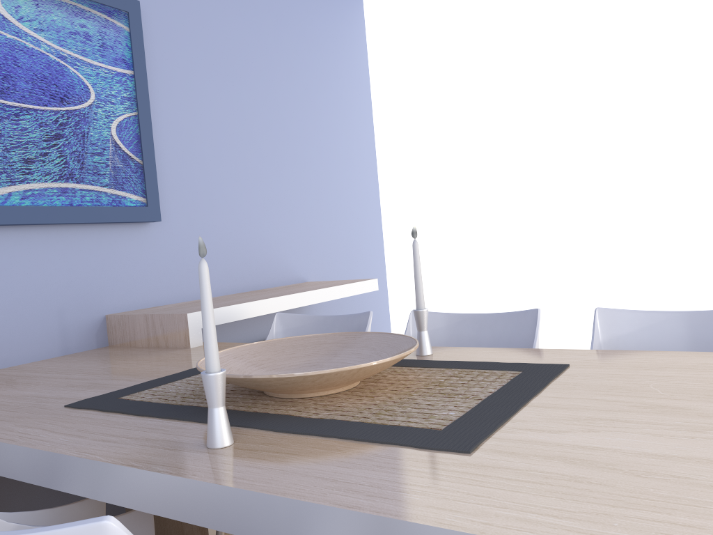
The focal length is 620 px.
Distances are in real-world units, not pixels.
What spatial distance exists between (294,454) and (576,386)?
59 cm

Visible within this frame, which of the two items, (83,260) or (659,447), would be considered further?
(83,260)

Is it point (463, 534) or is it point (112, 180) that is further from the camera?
point (112, 180)

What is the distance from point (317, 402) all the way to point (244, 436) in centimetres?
21

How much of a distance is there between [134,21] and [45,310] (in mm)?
1200

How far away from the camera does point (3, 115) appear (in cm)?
204

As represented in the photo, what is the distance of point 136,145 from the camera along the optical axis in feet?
8.13

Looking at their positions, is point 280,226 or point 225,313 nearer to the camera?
point 225,313

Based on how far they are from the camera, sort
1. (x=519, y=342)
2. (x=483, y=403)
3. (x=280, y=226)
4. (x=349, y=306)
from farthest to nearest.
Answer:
1. (x=349, y=306)
2. (x=280, y=226)
3. (x=519, y=342)
4. (x=483, y=403)

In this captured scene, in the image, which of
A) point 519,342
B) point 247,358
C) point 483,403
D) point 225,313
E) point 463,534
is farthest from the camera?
point 225,313

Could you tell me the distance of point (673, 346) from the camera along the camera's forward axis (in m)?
1.68

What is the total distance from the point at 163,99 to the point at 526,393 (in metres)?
2.15

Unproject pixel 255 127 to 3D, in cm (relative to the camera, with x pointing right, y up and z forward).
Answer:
(-52, 72, 318)

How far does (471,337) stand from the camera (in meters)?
2.01

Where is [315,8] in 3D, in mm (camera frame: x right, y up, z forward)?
(-243, 1544, 3686)

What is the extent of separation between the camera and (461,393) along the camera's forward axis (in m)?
1.21

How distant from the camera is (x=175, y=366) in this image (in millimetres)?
1821

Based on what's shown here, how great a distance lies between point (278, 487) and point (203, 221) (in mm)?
2178

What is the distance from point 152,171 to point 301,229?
3.54ft

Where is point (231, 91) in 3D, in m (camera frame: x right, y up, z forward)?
(-0.62, 0.87, 3.05)

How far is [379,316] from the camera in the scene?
162 inches

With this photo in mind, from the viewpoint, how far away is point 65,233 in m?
2.28

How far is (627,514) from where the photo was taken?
2.17ft
